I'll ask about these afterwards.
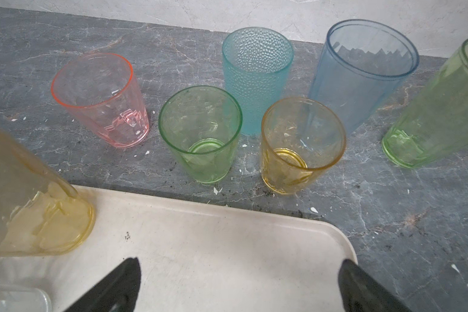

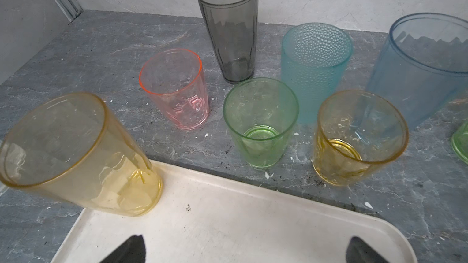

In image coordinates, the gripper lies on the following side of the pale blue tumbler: left.
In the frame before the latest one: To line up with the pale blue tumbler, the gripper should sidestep right.
